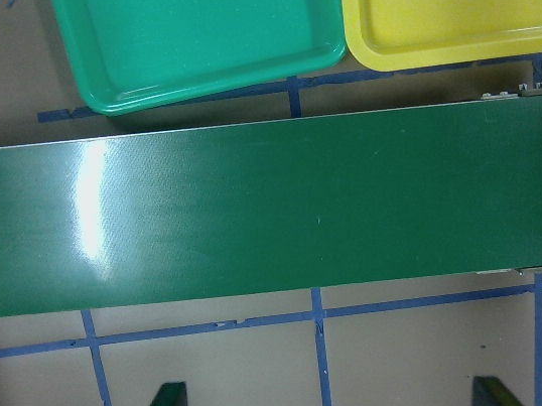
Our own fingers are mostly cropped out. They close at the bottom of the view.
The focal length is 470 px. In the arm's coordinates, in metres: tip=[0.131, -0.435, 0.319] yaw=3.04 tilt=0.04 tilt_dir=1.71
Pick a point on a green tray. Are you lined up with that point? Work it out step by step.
Green tray: at (154, 42)
Going straight down, the gripper lands at: (303, 244)
Error right in the image ≈ -0.135 m
Error up in the image ≈ 0.184 m
Image right, in the arm's axes = (cos(yaw), sin(yaw)) = (cos(3.04), sin(3.04)) = (-0.995, 0.101)
Image up, in the arm's axes = (-sin(yaw), cos(yaw)) = (-0.101, -0.995)
Move = error right * image right + error up * image up = -0.135 * (-0.995, 0.101) + 0.184 * (-0.101, -0.995) = (0.116, -0.197) m
Target = tip + move = (0.131, -0.435) + (0.116, -0.197) = (0.247, -0.632) m
Length of the move = sqrt(0.116^2 + (-0.197)^2) = 0.229 m
Lined up (within 0.02 m)? 0.229 >= 0.02, so no
